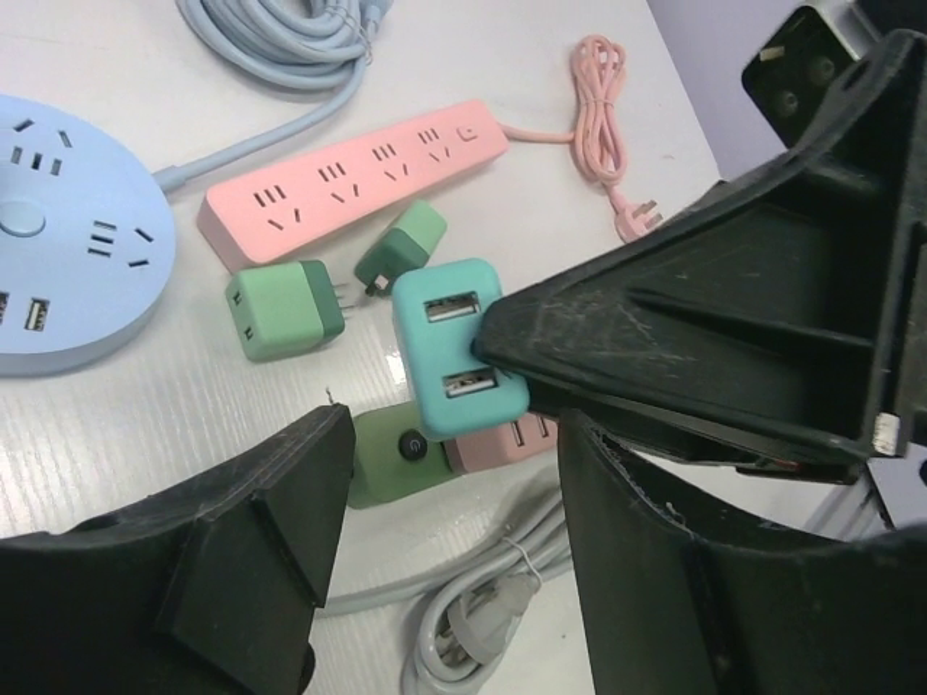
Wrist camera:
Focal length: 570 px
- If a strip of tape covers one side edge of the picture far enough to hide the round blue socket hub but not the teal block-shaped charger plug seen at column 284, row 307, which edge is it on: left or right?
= left
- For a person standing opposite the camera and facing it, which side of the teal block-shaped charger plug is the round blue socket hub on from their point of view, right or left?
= right
